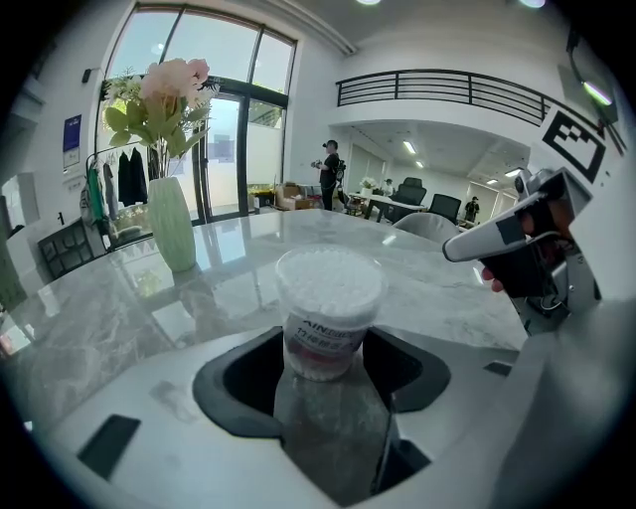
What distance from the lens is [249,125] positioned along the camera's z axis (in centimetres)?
216.3

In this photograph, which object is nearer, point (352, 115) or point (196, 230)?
point (196, 230)

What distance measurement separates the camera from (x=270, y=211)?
257.6 cm

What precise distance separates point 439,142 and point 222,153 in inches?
201.50

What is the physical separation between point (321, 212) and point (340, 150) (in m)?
4.246

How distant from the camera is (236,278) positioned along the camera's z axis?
0.173 meters

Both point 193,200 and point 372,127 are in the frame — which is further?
point 372,127

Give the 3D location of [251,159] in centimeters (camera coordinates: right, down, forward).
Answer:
(-135.4, -184.0, 249.4)

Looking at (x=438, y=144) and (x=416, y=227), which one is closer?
(x=416, y=227)

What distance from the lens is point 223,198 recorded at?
7.820ft

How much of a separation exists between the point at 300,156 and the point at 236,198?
1655 millimetres

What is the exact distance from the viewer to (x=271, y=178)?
2970 mm

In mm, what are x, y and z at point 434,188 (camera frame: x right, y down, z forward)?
(4733, -2748, 5130)

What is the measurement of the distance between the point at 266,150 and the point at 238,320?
3486 mm

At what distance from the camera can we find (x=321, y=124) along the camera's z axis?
295.5cm

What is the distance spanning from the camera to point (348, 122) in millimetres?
2862

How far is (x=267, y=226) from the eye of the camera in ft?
1.191
